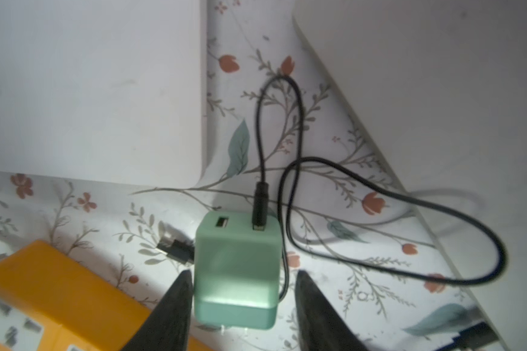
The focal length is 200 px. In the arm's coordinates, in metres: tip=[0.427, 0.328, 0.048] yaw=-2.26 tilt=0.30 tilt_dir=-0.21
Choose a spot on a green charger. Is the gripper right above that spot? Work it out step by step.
Green charger: at (235, 261)
Where the gripper would land: (245, 284)
Offset right in the picture ≈ -0.003 m
Offset up in the picture ≈ 0.014 m
Picture right, in the arm's axes = (cos(yaw), sin(yaw)) = (cos(-2.26), sin(-2.26)) = (-0.636, -0.772)
Picture up, in the arm's axes = (-sin(yaw), cos(yaw)) = (0.772, -0.636)
Move = offset right * picture right + offset up * picture up = -0.003 * (-0.636, -0.772) + 0.014 * (0.772, -0.636) = (0.013, -0.007) m
Goal = tip + move = (0.427, 0.328) + (0.013, -0.007) = (0.440, 0.321) m
Distance to move = sqrt(0.013^2 + (-0.007)^2) = 0.015 m
Lined up (within 0.02 m)? 0.015 < 0.02, so yes
